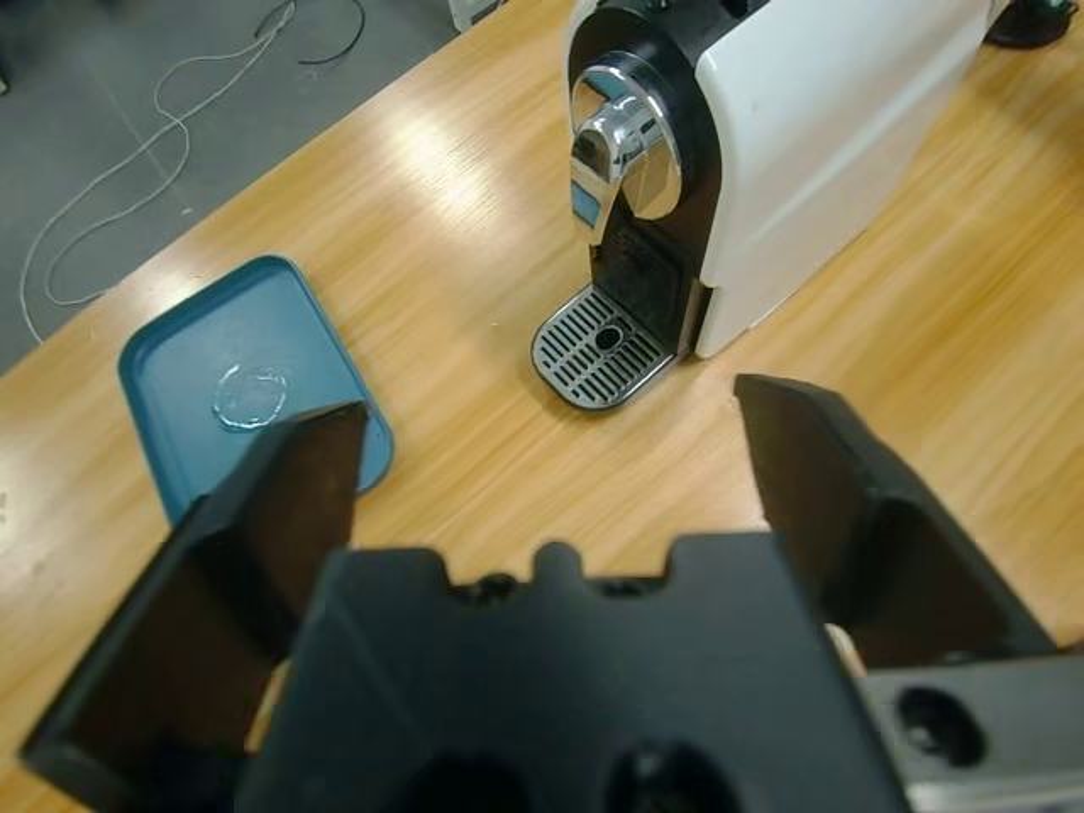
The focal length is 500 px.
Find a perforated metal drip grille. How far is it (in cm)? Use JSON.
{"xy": [593, 351], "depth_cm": 34.8}
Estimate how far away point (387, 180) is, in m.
0.450
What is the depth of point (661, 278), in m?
0.284
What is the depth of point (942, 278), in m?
0.357
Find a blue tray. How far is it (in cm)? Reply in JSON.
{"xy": [246, 354], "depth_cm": 41.1}
